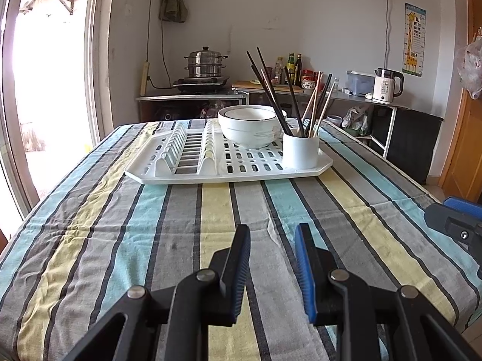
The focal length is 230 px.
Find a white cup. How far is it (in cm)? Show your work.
Position in the image: (300, 152)
Edge pixels: (282, 151), (318, 153)
Apparent size = sqrt((318 - 282)**2 + (153 - 151)**2) = 36 px
Real size ~ 6.6 cm
Distance = focal length * real size / apparent size = 230 * 6.6 / 36 = 42.2 cm
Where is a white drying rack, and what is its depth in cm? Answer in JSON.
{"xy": [181, 155], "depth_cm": 46.4}
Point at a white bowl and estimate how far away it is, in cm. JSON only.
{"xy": [252, 126], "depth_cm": 46.2}
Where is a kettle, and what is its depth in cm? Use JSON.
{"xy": [384, 87], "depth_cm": 134.2}
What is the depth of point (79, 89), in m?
0.939
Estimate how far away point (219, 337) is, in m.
0.152
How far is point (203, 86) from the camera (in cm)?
134.1
